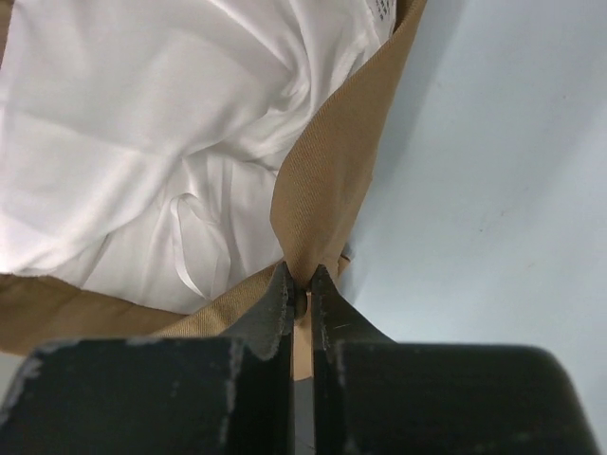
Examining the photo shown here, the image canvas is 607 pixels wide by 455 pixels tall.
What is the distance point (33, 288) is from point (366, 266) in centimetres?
21.2

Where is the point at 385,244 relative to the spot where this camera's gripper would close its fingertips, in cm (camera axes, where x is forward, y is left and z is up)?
(7.2, -4.8, 0.8)

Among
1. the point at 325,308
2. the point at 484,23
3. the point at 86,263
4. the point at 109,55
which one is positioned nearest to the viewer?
the point at 325,308

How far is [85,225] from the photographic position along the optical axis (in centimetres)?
16.6

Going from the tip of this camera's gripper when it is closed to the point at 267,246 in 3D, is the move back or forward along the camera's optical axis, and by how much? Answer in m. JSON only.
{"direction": "forward", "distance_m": 0.081}

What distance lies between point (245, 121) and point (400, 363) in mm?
146

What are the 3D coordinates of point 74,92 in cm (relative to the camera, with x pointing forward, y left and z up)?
(14.8, 9.4, 5.5)

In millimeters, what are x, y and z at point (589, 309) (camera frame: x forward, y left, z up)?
(194, -149, -42)

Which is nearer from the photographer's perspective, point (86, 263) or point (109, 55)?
point (109, 55)

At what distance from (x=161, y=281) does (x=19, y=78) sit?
135 millimetres

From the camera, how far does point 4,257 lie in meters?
0.17

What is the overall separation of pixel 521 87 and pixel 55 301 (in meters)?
0.29

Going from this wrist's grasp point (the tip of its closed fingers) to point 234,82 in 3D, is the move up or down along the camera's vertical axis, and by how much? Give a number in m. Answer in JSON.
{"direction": "up", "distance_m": 0.076}

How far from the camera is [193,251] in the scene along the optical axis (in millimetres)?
227

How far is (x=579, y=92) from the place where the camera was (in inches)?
6.65

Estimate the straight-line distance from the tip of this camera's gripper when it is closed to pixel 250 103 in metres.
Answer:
0.07

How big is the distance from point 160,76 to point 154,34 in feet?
0.05

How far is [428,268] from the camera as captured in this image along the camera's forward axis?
21.7 centimetres

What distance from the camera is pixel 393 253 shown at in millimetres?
222

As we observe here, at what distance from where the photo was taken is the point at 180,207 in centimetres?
22.2

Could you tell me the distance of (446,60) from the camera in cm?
18.3

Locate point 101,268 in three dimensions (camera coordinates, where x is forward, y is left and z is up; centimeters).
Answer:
(23.9, 13.5, -2.6)

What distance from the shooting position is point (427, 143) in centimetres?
19.7

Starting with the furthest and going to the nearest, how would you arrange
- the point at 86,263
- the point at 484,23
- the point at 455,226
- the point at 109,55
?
the point at 86,263 > the point at 455,226 > the point at 484,23 > the point at 109,55

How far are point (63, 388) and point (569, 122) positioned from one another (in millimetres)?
213

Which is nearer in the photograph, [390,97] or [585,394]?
[390,97]
